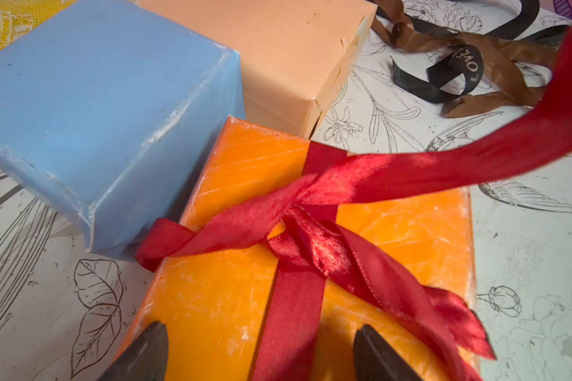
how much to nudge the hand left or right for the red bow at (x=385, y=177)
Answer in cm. right 4.7 centimetres
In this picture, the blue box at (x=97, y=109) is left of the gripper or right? left
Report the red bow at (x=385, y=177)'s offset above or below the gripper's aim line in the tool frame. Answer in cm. up 4.7 centimetres
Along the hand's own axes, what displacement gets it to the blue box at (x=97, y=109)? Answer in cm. left 8.9 centimetres, up 6.0 centimetres and forward 8.4 centimetres
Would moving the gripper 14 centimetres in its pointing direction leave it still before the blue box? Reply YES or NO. NO
